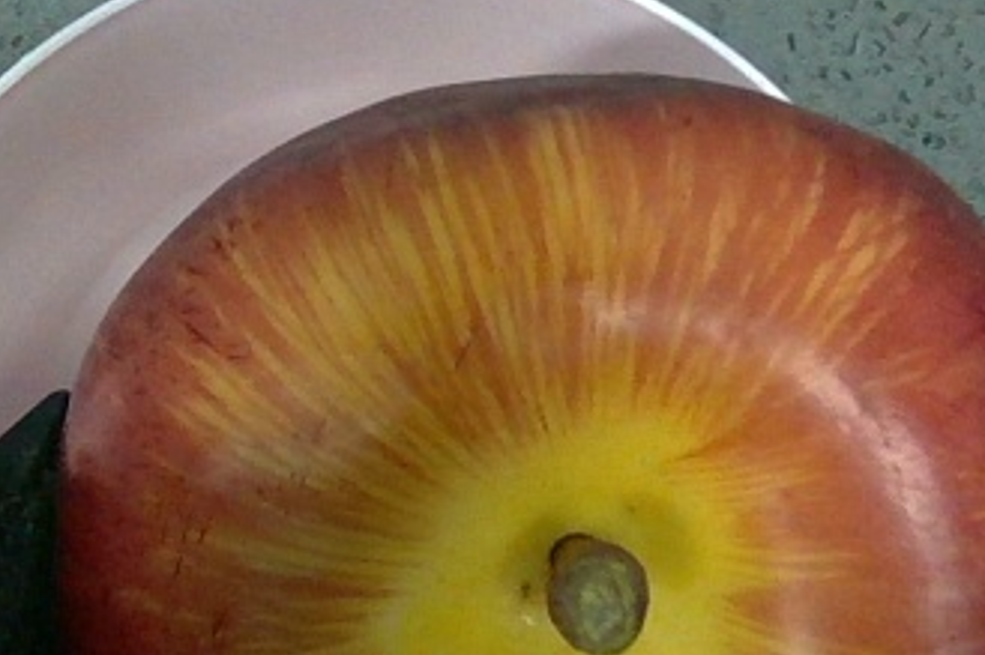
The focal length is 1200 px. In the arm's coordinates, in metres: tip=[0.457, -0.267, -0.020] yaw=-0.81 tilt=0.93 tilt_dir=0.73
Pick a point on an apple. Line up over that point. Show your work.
Apple: pixel (582, 518)
Where the gripper would land: (550, 437)
Offset right in the image ≈ -0.003 m
Offset up in the image ≈ -0.011 m
Image right, in the arm's axes = (cos(yaw), sin(yaw)) = (cos(-0.81), sin(-0.81)) = (0.689, -0.724)
Image up, in the arm's axes = (-sin(yaw), cos(yaw)) = (0.724, 0.689)
Move = offset right × image right + offset up × image up = -0.003 × (0.689, -0.724) + (-0.011) × (0.724, 0.689) = (-0.010, -0.005) m
New position = tip + move = (0.457, -0.267) + (-0.010, -0.005) = (0.447, -0.272) m
Distance to move = √((-0.010)² + (-0.005)²) = 0.011 m
Lined up already (within 0.02 m)? 0.011 < 0.02, so yes
